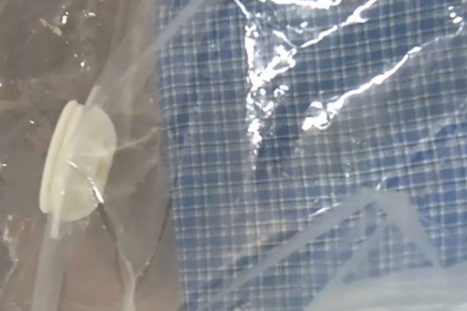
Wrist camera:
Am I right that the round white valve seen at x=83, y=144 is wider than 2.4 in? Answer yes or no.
no
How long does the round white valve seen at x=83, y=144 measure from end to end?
1.9 in
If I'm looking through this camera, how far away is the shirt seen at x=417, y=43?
6.7 in
